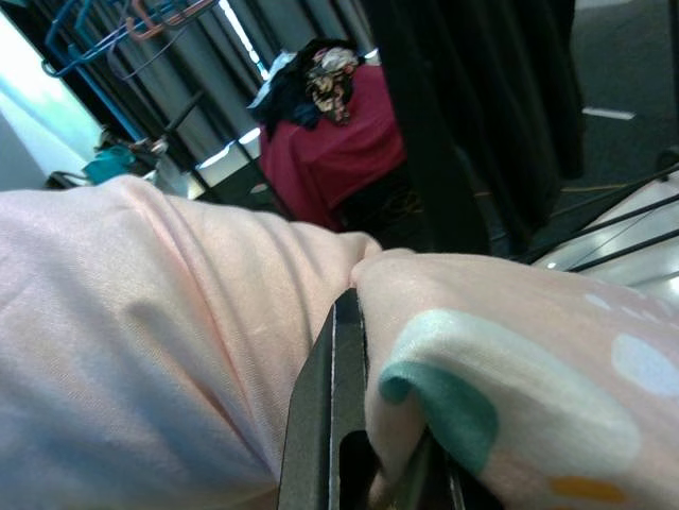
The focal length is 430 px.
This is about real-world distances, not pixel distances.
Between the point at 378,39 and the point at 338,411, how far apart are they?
54.5 cm

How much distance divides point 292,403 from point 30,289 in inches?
2.47

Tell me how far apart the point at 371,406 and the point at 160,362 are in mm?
47

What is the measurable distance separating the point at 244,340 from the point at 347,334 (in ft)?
0.097

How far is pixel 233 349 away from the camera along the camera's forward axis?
0.095 m

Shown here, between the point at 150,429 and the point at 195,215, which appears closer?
the point at 150,429

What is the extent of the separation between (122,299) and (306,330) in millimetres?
40

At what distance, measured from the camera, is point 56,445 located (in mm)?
84

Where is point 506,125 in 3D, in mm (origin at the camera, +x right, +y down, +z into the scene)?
(242, -180, 635)

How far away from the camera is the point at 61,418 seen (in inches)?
3.28

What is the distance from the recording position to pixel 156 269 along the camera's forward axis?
0.098 meters

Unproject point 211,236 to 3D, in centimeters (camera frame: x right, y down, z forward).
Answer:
(-3.5, -0.3, 11.7)

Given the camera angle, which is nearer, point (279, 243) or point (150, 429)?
point (150, 429)

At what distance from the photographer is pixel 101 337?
0.290ft

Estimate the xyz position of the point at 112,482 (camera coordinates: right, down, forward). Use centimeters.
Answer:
(-4.6, 4.7, 8.6)

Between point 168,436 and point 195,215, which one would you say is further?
point 195,215

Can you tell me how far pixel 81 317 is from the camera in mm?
90

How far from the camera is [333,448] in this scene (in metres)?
0.063

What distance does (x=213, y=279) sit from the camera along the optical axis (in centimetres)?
10.4

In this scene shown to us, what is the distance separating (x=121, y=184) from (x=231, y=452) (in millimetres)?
78

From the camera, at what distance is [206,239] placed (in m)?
0.116
